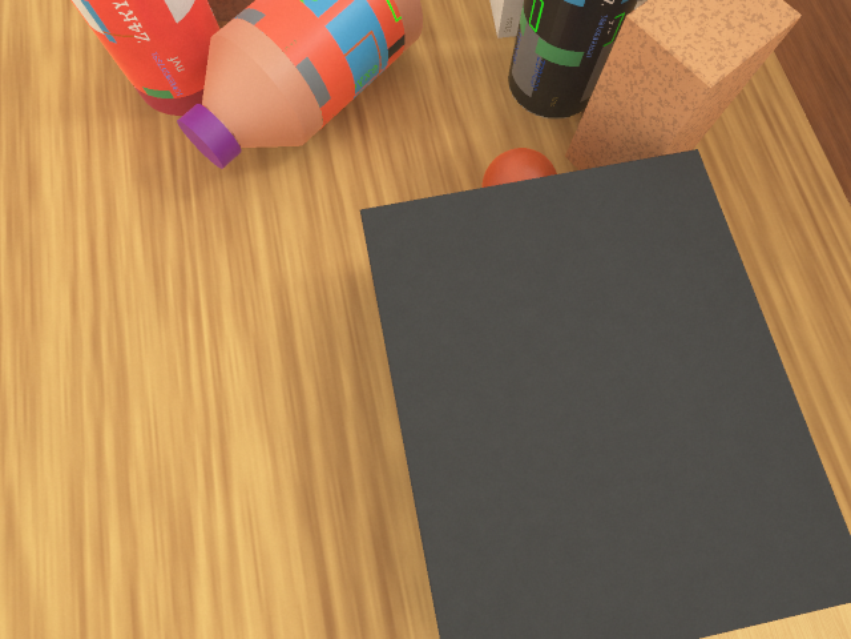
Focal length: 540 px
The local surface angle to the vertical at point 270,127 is 11°.
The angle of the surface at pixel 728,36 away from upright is 90°.
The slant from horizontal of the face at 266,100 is 57°.
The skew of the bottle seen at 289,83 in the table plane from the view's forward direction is 40°.
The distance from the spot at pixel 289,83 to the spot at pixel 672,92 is 17 cm.
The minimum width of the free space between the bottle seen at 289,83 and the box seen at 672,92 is 10 cm.
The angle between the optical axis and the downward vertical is 17°.
